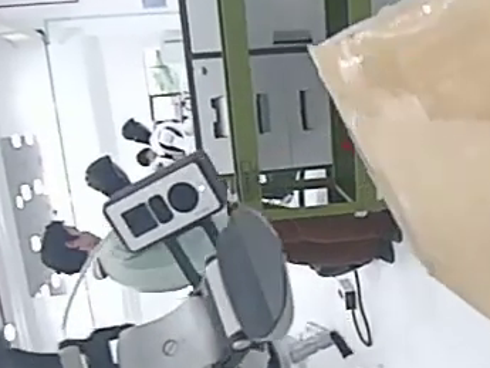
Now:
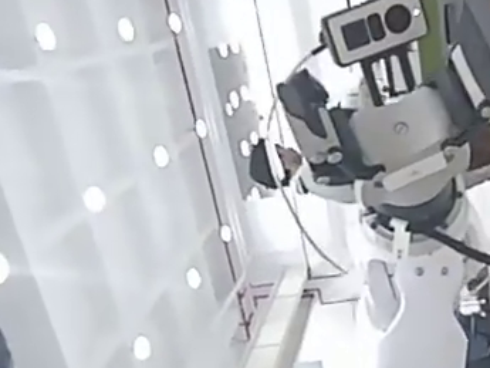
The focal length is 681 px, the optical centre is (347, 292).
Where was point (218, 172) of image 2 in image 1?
[3, 267]
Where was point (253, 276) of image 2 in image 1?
out of view
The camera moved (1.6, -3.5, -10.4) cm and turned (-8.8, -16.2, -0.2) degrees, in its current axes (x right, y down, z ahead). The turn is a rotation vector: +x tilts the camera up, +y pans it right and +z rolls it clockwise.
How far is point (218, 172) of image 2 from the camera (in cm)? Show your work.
Same point in image 1: (3, 267)
Lens distortion: small
Corrected for the turn = (3, 267) rotated by (8.8, 16.2, 0.2) degrees = (216, 167)
Disparity in y = 167 − 172 = -5 px, too small to triangulate
Depth by eye ≈ 773.1 cm
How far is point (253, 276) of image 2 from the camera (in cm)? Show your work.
Same point in image 1: out of view, so can't triangulate
Depth by eye ≈ 778.0 cm
